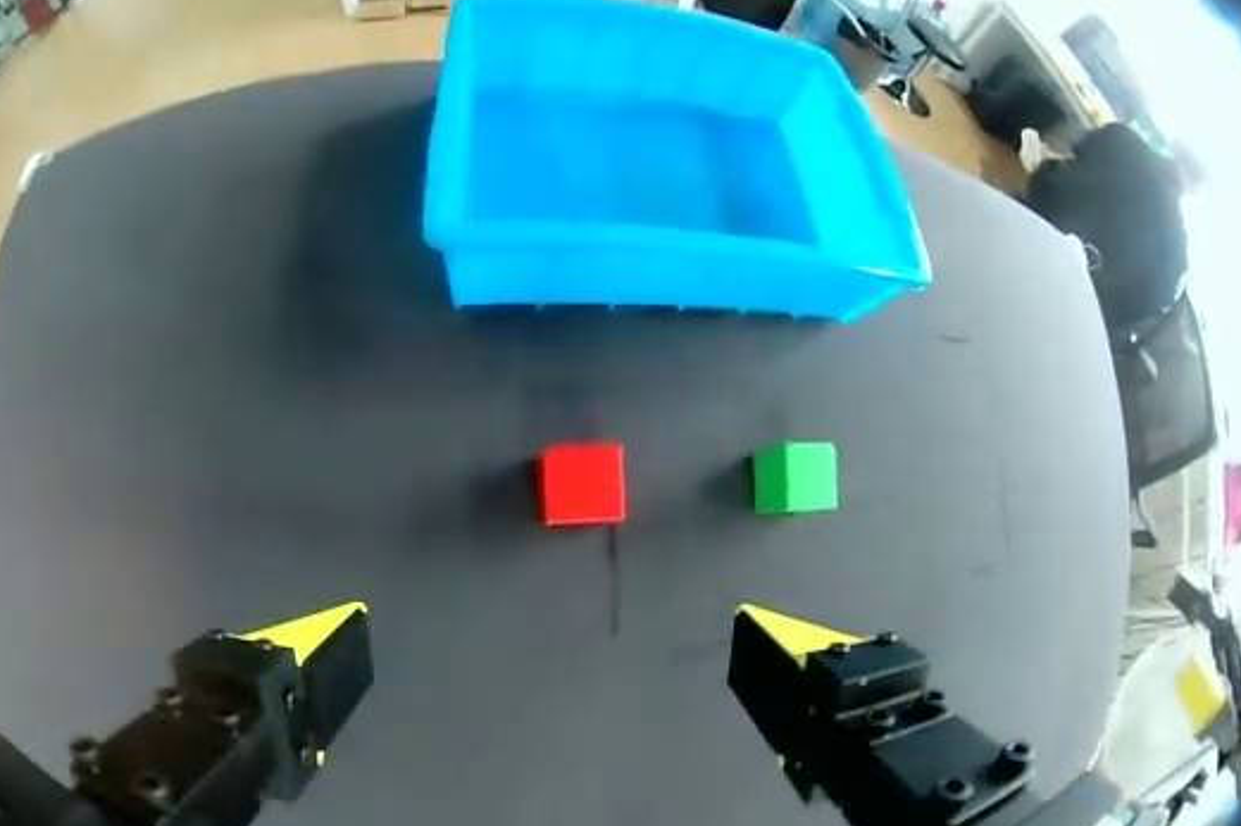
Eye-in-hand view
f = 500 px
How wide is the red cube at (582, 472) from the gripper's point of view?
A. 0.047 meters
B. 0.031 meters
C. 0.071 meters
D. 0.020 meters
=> B. 0.031 meters
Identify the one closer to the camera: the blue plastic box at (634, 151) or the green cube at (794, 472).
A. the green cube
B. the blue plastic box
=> A. the green cube
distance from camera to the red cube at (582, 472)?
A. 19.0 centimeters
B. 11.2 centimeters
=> A. 19.0 centimeters
